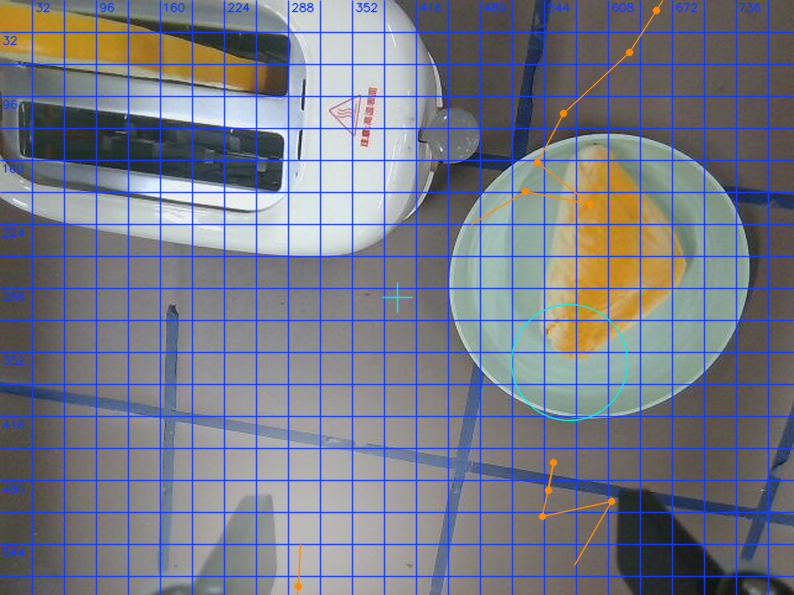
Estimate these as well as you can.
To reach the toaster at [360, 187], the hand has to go left.
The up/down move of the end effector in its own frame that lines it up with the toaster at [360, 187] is 0.099 metres up.
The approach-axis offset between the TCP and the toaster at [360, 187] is 0.109 metres.
